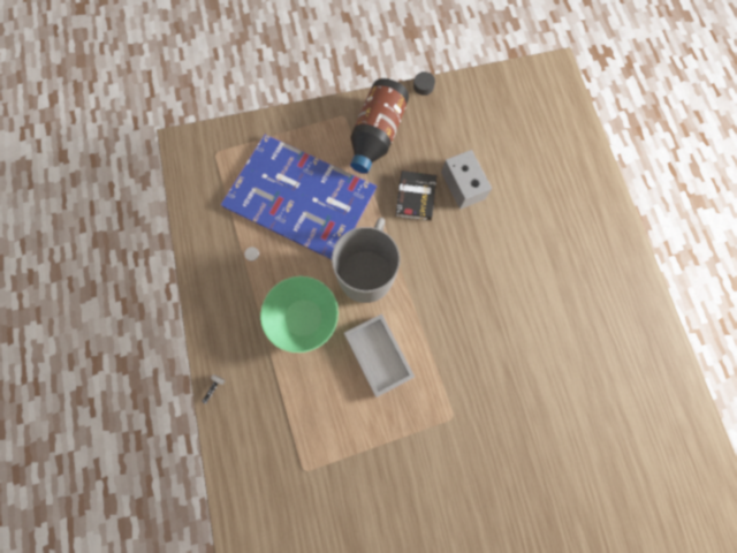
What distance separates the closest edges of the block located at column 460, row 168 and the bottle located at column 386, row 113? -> About 3 in.
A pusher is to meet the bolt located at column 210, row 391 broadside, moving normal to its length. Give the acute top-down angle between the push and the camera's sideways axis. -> About 27 degrees.
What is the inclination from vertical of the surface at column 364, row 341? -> About 90 degrees.
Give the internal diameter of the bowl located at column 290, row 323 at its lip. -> About 4 in.
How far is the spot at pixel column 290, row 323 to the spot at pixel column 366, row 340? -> About 4 in.
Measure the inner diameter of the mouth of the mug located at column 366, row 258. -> About 3 in.
